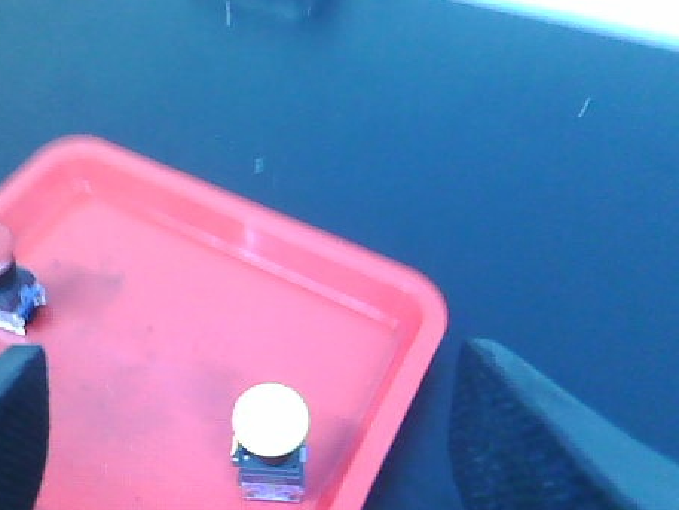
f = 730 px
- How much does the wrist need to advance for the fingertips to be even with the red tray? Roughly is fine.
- 361mm.
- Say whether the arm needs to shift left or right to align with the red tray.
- Left.
